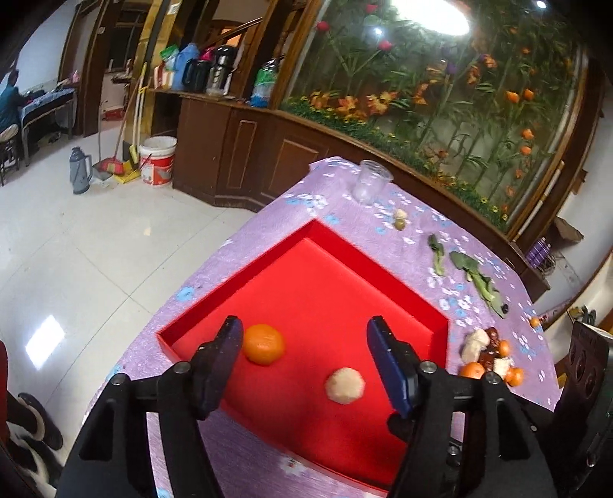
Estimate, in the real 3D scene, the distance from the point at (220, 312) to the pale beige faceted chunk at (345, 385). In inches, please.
4.9 inches
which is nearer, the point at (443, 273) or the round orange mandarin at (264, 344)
the round orange mandarin at (264, 344)
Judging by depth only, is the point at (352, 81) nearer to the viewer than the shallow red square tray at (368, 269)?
nope
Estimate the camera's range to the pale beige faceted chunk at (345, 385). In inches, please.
6.7 inches
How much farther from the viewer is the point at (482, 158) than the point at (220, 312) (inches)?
34.5 inches
